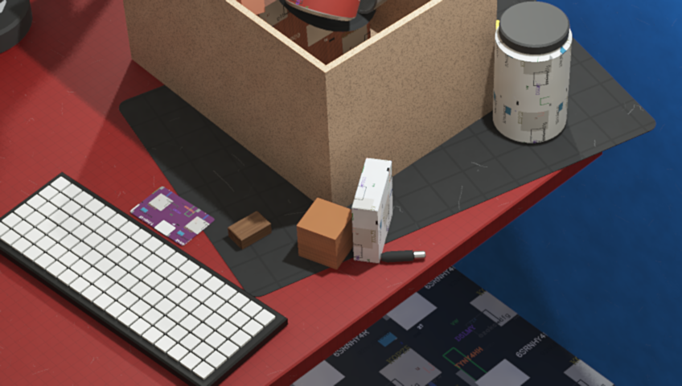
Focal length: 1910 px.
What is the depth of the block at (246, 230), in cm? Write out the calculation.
Physical size ≈ 4.4 cm
Edge pixels: (232, 239), (266, 220)
Apparent size = √((266 - 232)² + (239 - 220)²) = 39 px
Depth = focal length · physical size / apparent size = 1910 · 4.4 / 39 = 215.5 cm
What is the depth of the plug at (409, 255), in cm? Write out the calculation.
Physical size ≈ 4.8 cm
Edge pixels: (381, 257), (425, 254)
Apparent size = √((425 - 381)² + (257 - 254)²) = 44 px
Depth = focal length · physical size / apparent size = 1910 · 4.8 / 44 = 208.4 cm
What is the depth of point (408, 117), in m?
2.191
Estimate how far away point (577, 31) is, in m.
2.677
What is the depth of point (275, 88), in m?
2.142
